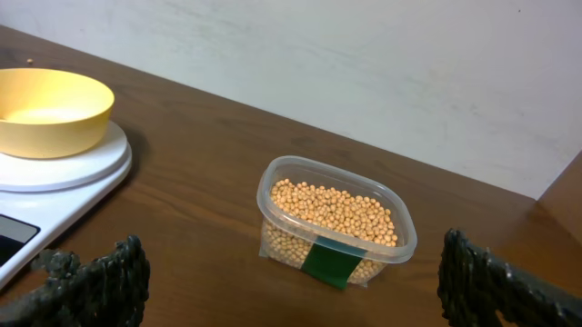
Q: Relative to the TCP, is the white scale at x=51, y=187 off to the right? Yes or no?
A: no
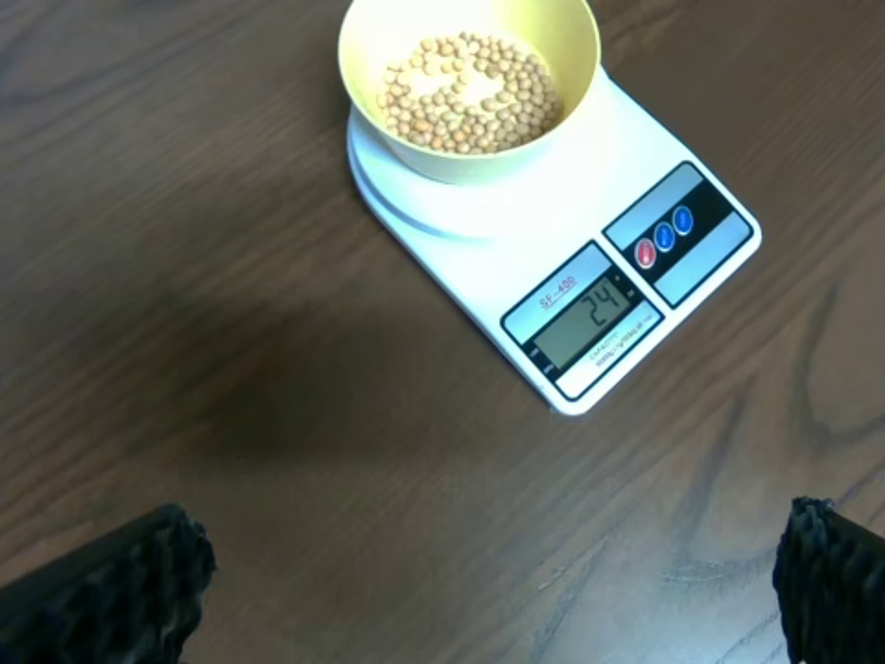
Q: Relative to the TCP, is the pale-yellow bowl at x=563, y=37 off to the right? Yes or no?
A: yes
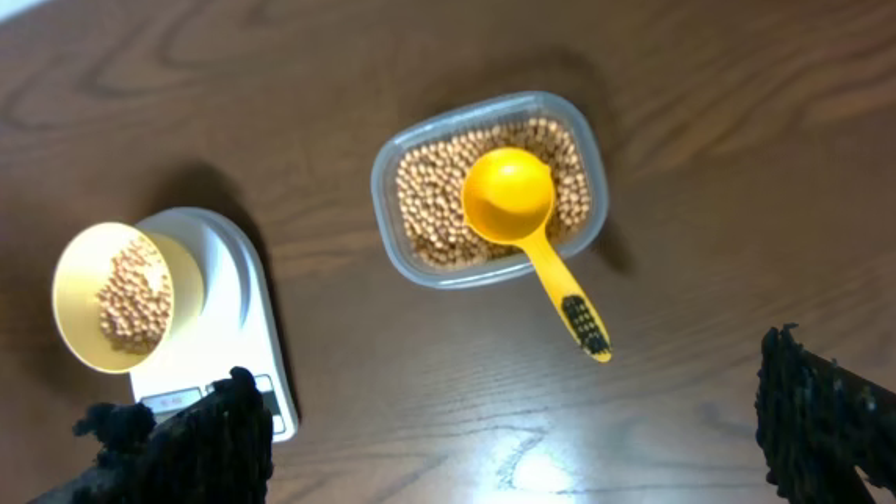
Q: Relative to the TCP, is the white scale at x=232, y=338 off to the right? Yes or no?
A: no
